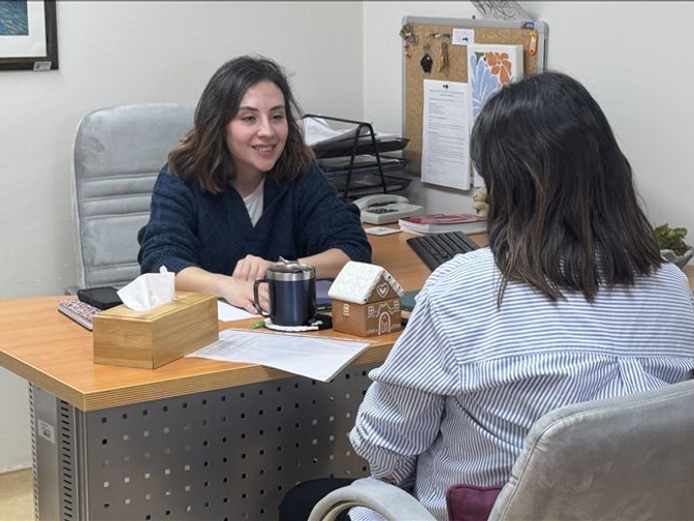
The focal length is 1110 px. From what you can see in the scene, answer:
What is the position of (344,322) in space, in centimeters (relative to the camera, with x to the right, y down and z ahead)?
(0, 12, 219)

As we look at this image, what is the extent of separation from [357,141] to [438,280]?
186 cm

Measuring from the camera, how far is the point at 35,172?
10.7ft

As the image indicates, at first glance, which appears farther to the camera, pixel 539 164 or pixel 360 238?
pixel 360 238

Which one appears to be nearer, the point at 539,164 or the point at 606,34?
the point at 539,164

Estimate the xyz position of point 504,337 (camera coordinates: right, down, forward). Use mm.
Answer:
(218, 107, 1536)

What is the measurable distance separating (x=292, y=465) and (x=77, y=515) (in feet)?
1.47

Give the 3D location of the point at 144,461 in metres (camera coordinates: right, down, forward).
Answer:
(-0.37, 0.37, 2.05)

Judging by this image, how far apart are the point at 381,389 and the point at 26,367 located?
26.3 inches

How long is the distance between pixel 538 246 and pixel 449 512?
0.39 meters

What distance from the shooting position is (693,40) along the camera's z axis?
2720 millimetres

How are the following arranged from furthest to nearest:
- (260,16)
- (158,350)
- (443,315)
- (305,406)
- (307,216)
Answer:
(260,16) > (307,216) > (305,406) > (158,350) > (443,315)

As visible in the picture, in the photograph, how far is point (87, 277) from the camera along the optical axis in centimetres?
308

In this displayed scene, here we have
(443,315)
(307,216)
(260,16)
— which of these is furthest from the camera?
(260,16)

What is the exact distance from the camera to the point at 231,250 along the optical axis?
2.69m

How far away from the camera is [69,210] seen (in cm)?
336

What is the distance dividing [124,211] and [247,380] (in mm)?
1313

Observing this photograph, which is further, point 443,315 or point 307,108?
point 307,108

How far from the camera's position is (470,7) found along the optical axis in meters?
3.35

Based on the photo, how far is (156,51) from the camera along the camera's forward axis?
341 centimetres

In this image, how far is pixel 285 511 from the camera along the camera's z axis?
6.60 feet

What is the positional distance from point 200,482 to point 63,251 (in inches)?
56.2

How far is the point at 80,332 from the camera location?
2180mm
